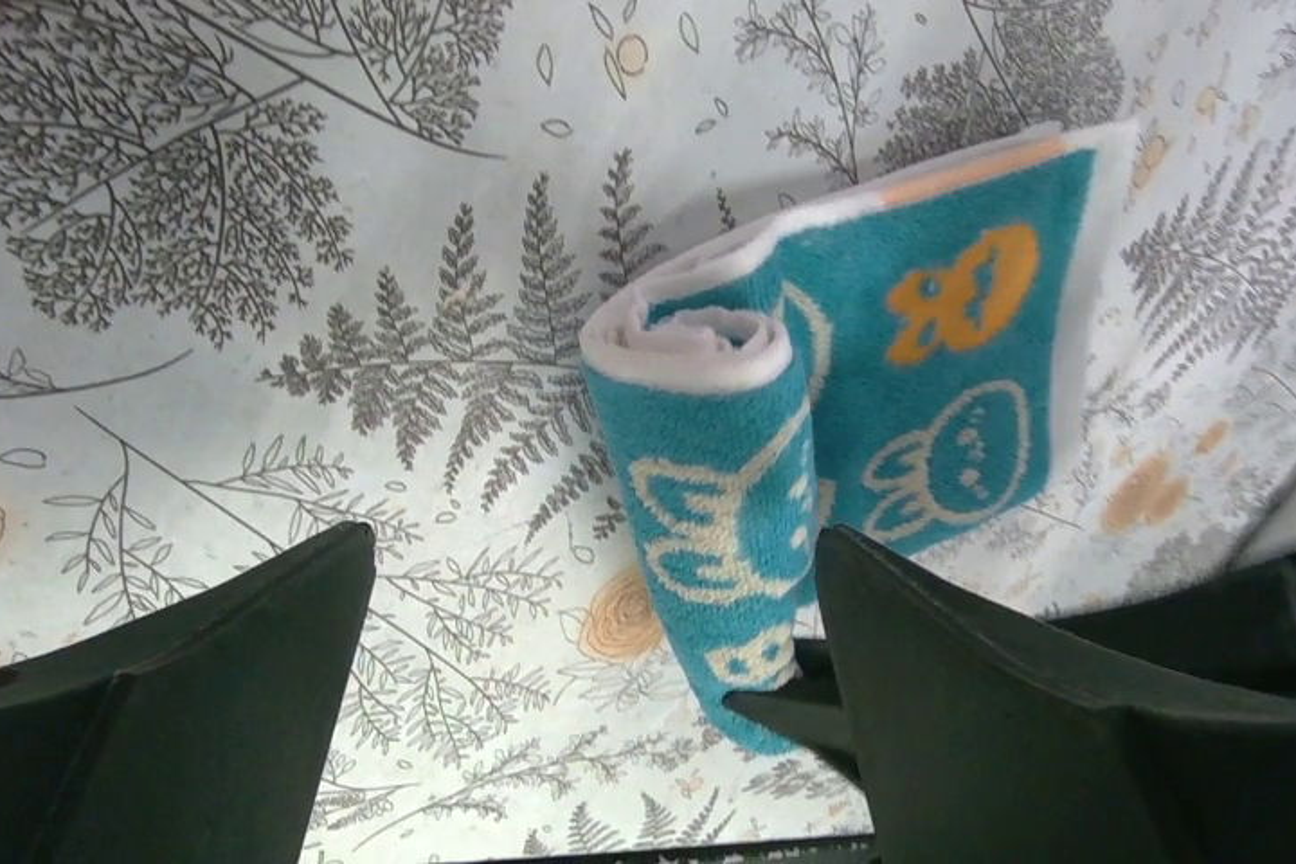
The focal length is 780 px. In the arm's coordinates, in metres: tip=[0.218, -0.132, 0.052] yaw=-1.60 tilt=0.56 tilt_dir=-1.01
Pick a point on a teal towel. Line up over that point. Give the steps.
Teal towel: at (839, 360)
Where the gripper would land: (499, 419)
Gap right in the picture ≈ 0.093 m
Gap up in the picture ≈ 0.002 m
Picture right, in the arm's axes = (cos(yaw), sin(yaw)) = (cos(-1.60), sin(-1.60)) = (-0.029, -1.000)
Picture up, in the arm's axes = (-sin(yaw), cos(yaw)) = (1.000, -0.029)
Move = gap right · picture right + gap up · picture up = 0.093 · (-0.029, -1.000) + 0.002 · (1.000, -0.029) = (-0.001, -0.093) m
Target = tip + move = (0.218, -0.132) + (-0.001, -0.093) = (0.217, -0.225) m
Length of the move = √((-0.001)² + (-0.093)²) = 0.093 m
Lined up before moving (within 0.02 m)? 0.093 ≥ 0.02, so no
